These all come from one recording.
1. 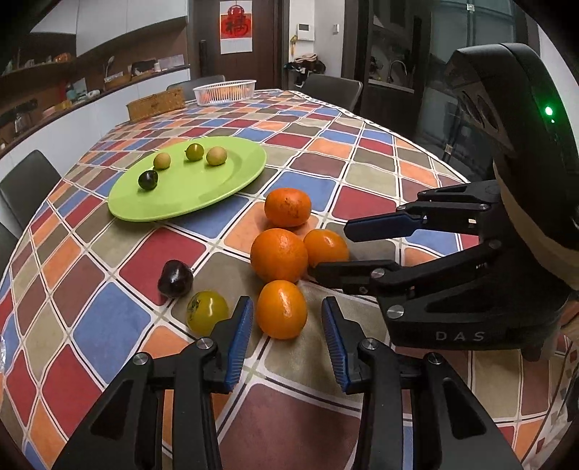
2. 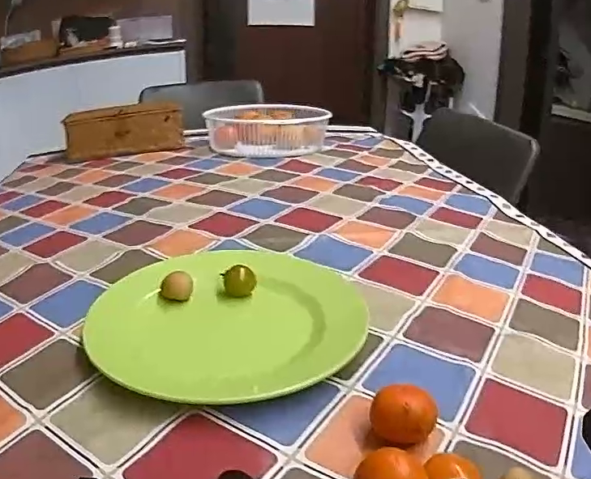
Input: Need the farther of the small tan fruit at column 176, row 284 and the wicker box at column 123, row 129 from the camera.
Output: The wicker box
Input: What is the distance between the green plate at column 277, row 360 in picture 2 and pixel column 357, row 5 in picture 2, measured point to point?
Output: Approximately 250.6 centimetres
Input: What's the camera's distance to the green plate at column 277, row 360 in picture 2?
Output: Approximately 34.2 centimetres
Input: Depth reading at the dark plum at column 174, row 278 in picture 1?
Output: Approximately 13.7 centimetres
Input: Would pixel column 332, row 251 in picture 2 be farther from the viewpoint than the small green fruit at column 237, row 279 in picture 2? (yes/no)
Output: Yes
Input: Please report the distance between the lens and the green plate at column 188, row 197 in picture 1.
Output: Approximately 23.0 centimetres
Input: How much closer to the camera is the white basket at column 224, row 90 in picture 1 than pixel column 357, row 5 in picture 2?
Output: 177.3 centimetres
